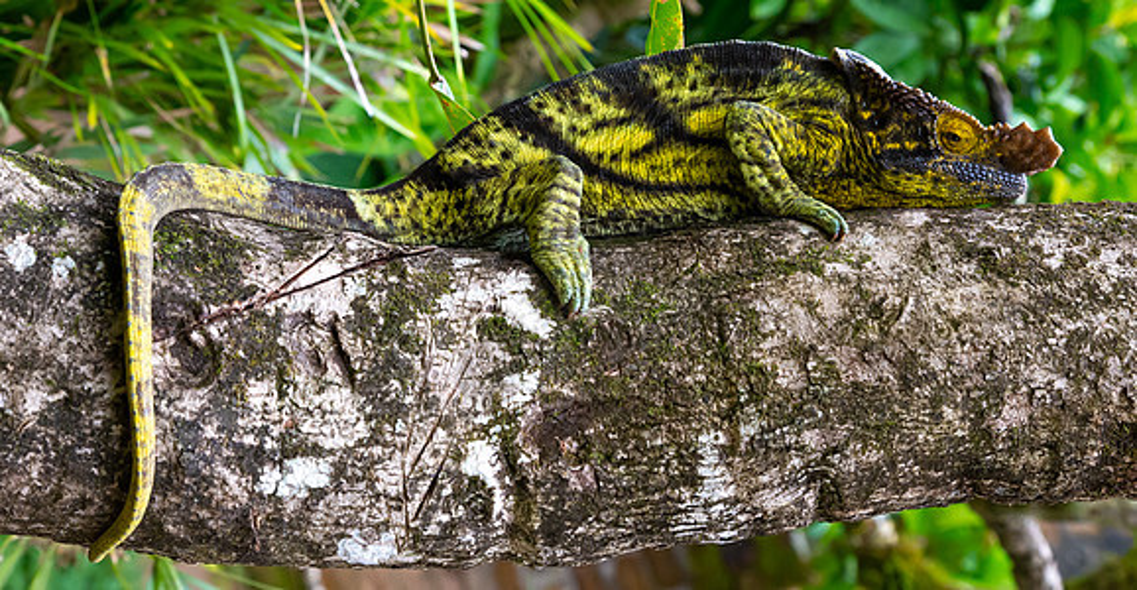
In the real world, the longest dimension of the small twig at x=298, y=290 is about 0.118 meters.
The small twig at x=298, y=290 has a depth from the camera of 0.557 meters.
